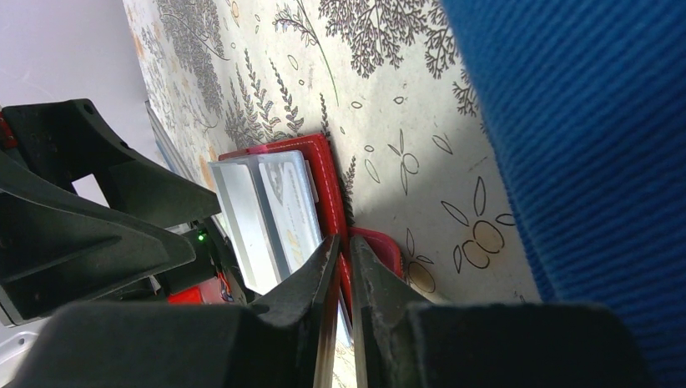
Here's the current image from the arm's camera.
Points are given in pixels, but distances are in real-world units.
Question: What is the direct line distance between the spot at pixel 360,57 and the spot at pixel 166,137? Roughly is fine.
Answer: About 482 millimetres.

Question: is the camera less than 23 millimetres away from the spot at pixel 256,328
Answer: No.

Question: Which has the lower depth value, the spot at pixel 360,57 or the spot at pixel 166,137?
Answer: The spot at pixel 360,57.

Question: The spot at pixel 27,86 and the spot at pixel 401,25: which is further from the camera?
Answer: The spot at pixel 27,86.

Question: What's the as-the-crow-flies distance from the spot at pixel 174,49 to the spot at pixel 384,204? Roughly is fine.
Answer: About 273 millimetres.

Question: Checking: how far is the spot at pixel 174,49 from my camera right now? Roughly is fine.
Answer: About 311 millimetres.

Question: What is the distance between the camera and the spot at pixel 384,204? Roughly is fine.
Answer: About 130 millimetres.

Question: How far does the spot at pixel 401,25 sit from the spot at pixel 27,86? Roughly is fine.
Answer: About 590 millimetres.

